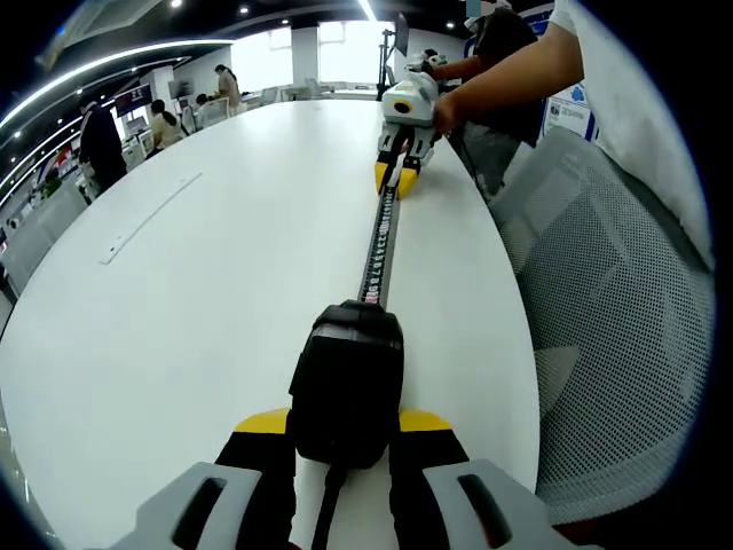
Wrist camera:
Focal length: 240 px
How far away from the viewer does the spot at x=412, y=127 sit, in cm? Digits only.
31.7
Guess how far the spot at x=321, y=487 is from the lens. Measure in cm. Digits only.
11.7
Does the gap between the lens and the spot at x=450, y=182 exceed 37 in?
No.
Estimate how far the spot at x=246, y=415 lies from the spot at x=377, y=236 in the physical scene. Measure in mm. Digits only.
212
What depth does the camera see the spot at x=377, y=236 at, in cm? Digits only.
26.0
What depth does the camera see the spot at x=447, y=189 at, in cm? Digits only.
37.3
